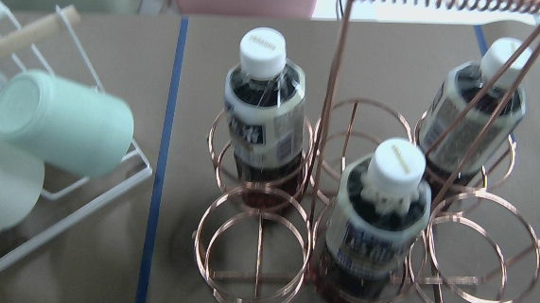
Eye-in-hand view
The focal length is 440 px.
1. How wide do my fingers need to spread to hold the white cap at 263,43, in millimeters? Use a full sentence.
The real-world width of the white cap at 263,43 is close to 30 mm.
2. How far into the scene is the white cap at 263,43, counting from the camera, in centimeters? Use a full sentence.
In this image, the depth of the white cap at 263,43 is roughly 28.9 cm.
